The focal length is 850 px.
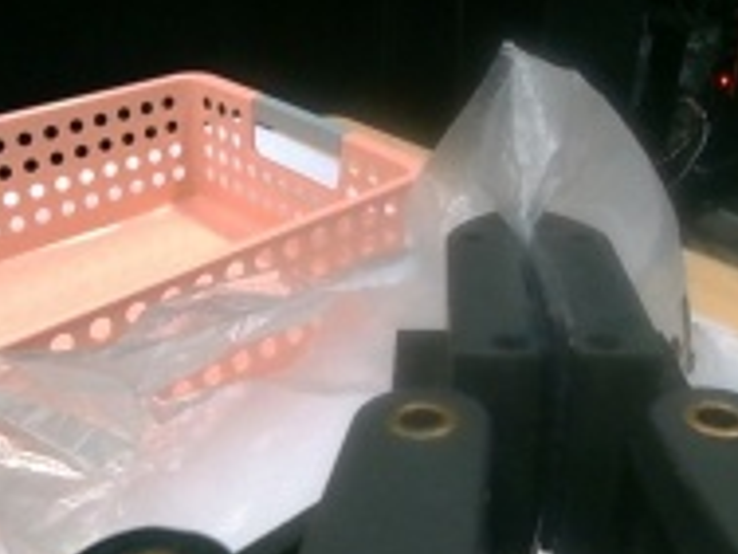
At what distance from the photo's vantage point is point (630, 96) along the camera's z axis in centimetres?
174.8

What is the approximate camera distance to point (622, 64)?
168.2 cm

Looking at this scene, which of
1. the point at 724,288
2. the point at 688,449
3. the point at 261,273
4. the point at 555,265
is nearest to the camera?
the point at 688,449

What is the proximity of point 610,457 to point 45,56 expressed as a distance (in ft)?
4.082

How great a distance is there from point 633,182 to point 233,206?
0.428 metres

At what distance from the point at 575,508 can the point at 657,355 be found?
1.7 cm

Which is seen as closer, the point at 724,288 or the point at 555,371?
the point at 555,371

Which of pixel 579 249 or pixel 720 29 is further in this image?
pixel 720 29

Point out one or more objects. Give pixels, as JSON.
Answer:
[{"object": "bag", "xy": [543, 143]}]

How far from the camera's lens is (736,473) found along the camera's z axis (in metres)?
0.063

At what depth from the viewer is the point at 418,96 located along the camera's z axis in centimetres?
152.4

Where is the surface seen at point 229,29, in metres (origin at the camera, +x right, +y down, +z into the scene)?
(-0.220, -0.400, 1.394)

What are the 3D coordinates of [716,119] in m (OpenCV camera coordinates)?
(0.809, -0.364, 1.903)

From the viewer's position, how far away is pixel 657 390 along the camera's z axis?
0.253ft

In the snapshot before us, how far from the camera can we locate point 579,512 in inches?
3.14

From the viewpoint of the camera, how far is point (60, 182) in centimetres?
50.5

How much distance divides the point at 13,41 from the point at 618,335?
3.993ft

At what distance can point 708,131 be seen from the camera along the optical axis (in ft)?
6.211
